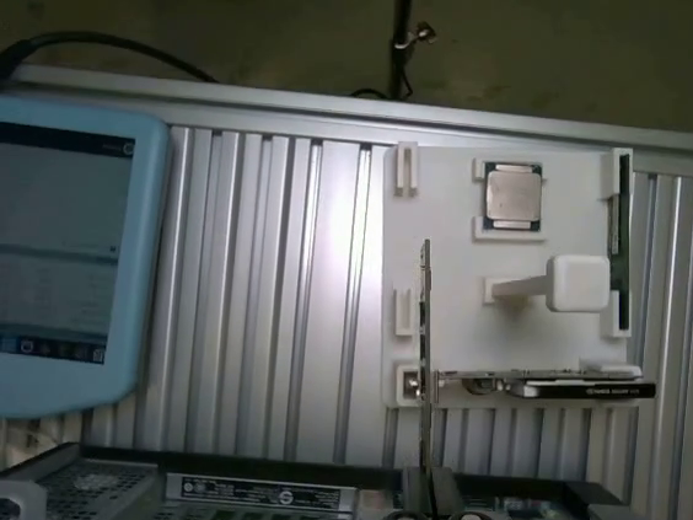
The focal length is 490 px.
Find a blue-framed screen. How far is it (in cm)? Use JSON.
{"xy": [60, 247], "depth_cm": 34.8}
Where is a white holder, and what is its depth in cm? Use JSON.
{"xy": [449, 221], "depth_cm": 38.5}
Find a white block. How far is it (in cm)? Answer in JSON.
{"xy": [578, 283], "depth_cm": 24.4}
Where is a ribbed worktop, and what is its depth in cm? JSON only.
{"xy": [270, 271], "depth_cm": 38.4}
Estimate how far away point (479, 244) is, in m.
0.385
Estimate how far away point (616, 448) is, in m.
0.395
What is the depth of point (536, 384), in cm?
31.2
